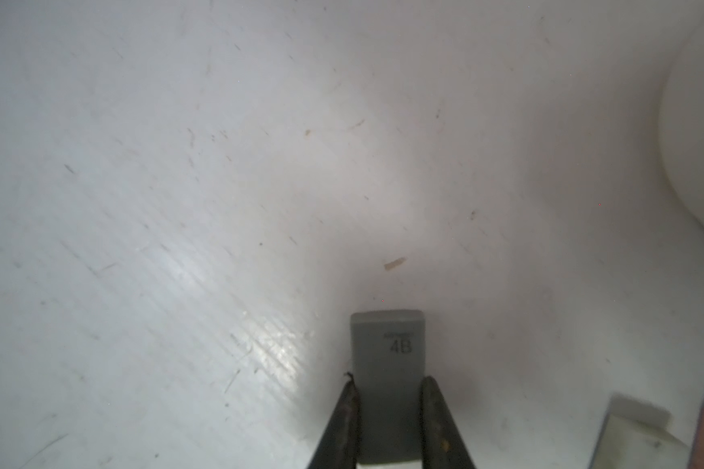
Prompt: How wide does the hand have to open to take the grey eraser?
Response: 2.1cm

